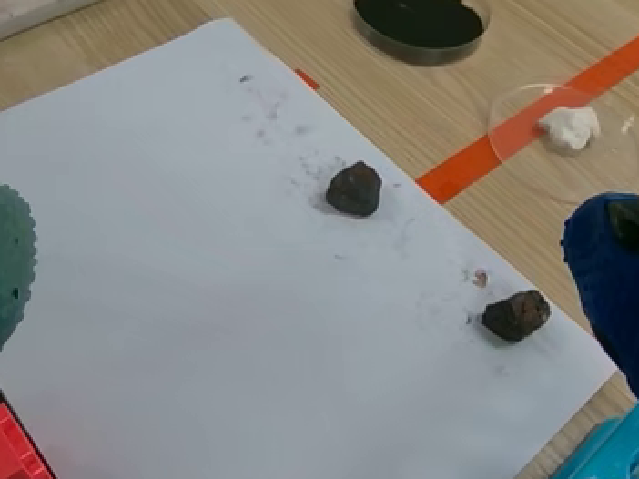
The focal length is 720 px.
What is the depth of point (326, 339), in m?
0.311
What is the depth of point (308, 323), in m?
0.315
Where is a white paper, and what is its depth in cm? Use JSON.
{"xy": [253, 377], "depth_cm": 29.6}
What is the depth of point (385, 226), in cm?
35.3
